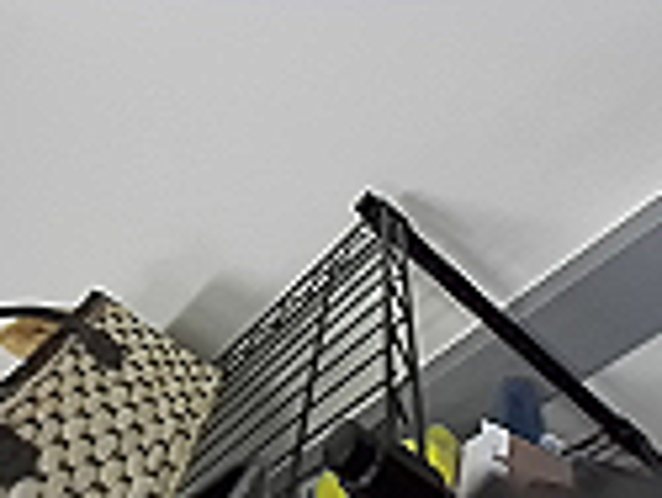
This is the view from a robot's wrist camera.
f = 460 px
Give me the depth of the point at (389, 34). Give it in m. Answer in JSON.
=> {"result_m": 0.432}
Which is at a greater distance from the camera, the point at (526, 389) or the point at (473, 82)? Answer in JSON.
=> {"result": "point at (526, 389)"}
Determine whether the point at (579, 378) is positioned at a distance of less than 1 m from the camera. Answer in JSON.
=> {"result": true}
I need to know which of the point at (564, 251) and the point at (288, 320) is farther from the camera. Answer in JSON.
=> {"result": "point at (288, 320)"}
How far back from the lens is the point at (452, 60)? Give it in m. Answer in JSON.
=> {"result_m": 0.433}
